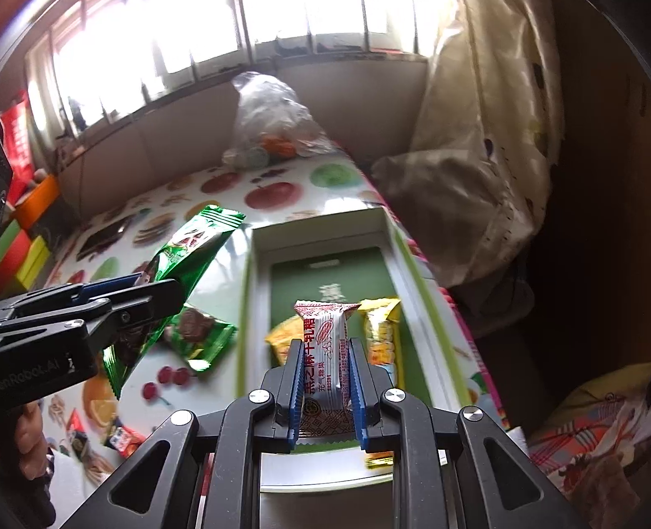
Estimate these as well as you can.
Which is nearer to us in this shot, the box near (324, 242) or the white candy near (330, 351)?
The white candy
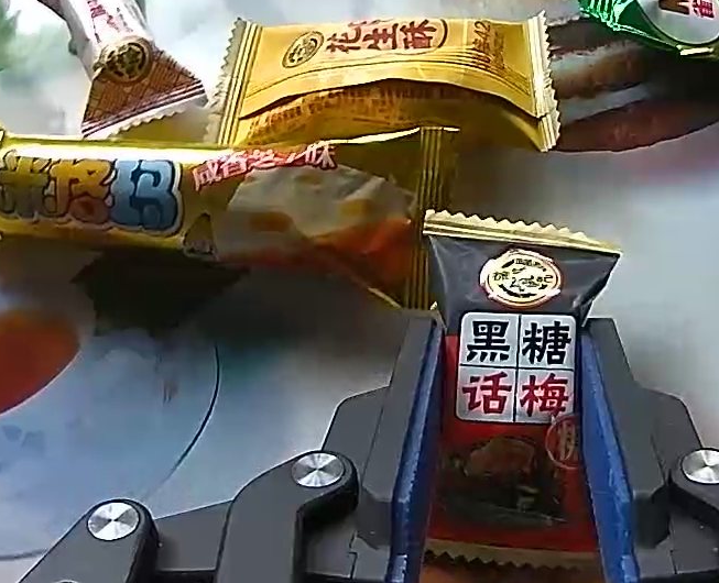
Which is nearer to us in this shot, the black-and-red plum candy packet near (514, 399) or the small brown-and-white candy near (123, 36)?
The black-and-red plum candy packet
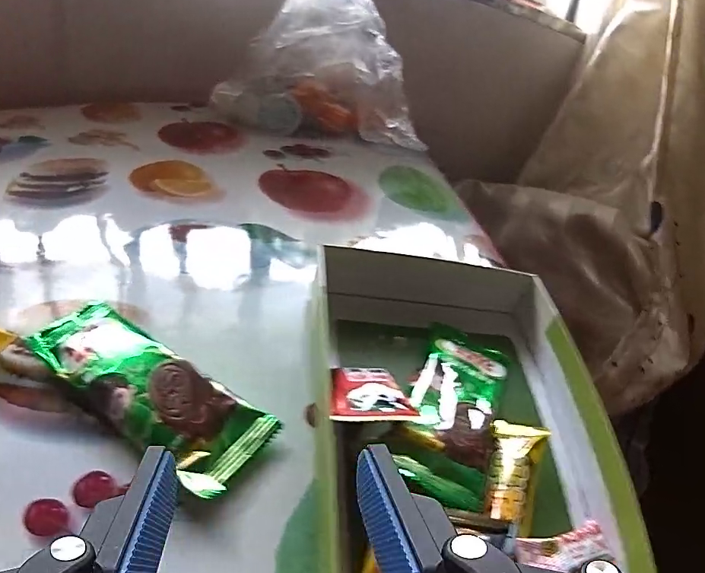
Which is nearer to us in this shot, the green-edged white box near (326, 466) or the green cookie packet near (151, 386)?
The green-edged white box
